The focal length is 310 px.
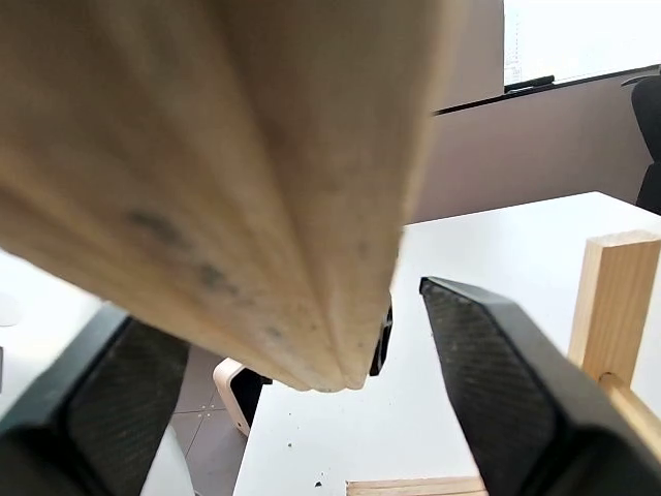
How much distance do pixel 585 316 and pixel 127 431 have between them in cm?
25.9

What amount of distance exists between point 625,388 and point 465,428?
208 mm

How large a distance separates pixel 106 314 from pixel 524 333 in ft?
0.29

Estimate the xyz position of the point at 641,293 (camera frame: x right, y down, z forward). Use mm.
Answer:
(198, 18, 193)

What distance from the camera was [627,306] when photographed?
19.7 cm

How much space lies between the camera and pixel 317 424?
388 millimetres

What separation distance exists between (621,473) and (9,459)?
0.296ft

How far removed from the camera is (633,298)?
7.67 inches

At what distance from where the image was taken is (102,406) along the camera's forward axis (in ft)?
0.19

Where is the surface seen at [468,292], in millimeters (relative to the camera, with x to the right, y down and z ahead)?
(36, 7, 79)

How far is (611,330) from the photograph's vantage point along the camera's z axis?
20.3 cm

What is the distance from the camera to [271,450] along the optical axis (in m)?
0.37

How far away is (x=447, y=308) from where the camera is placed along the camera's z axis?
0.08m

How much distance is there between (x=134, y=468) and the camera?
0.07 m

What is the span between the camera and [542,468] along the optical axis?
54mm

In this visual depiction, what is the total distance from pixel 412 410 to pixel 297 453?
143 mm

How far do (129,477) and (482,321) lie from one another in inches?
3.15

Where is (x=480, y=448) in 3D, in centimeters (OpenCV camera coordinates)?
(3.5, 4.2, 7.1)
